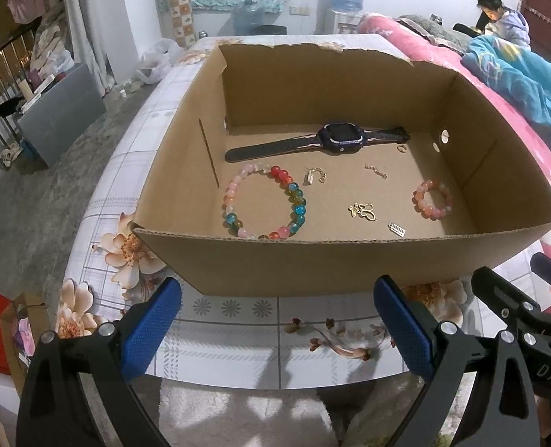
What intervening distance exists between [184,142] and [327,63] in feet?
0.594

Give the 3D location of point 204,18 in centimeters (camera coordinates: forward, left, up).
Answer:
(140.7, 60.3, 169.4)

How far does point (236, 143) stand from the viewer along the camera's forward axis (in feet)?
0.900

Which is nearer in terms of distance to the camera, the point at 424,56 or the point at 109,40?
the point at 424,56

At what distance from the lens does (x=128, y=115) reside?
1126 millimetres

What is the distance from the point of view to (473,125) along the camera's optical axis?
7.68 inches

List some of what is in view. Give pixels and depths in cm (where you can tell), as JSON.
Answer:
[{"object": "person", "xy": [501, 18]}, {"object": "open cardboard box", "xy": [355, 269], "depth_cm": 12.5}, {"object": "gold butterfly charm", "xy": [363, 211], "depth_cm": 22.4}, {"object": "dark smartwatch", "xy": [324, 142], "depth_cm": 26.0}, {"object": "multicoloured bead bracelet", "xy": [265, 203]}, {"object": "smaller pink-orange bead bracelet", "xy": [433, 199]}]

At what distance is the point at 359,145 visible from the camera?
0.847ft

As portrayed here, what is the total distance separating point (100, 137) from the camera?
1.044 meters

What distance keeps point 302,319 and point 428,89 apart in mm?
301

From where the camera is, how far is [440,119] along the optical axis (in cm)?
25.7

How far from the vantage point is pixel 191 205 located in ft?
0.525

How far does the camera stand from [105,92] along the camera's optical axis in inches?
50.31

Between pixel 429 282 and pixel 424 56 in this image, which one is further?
pixel 424 56

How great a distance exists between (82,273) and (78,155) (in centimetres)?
127.3

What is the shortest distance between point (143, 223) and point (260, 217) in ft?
0.445

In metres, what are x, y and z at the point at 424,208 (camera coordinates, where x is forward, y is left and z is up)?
(0.221, -0.157, 0.015)

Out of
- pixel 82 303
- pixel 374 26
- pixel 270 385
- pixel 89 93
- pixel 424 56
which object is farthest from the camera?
pixel 89 93
